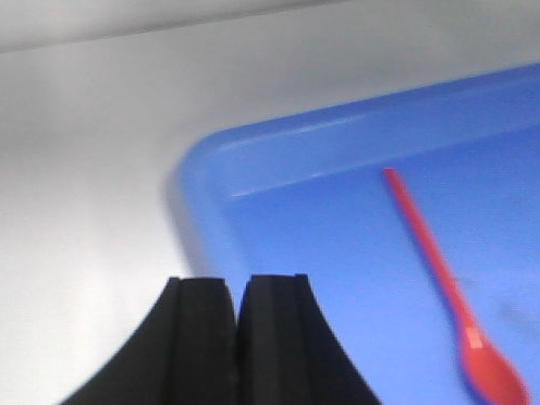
Query: How far back from the lens is the spot at <129, 49>? No need to be exact.
Result: Depth: 0.41 metres.
Query: How far away from the viewer does the spot at <110, 361> sit? No need to be exact.
Result: Its depth is about 0.08 metres.
Query: Which is closer: the spot at <488, 328>, the spot at <231, 373>?
Result: The spot at <231, 373> is closer to the camera.
Query: Can you estimate how far the spot at <129, 49> is from the spot at <110, 361>? No need to be exact.
Result: Somewhere around 0.37 metres.
Query: Estimate the distance from the camera to the spot at <205, 95>. No need to be exact.
Result: The camera is 0.37 metres from the spot at <205, 95>.
Query: Camera distance of the spot at <292, 120>? No need to be exact.
Result: Looks like 0.30 metres.
Query: how far away is the spot at <292, 120> from the spot at <231, 373>
No need to be exact.
Result: It comes to 0.23 metres.
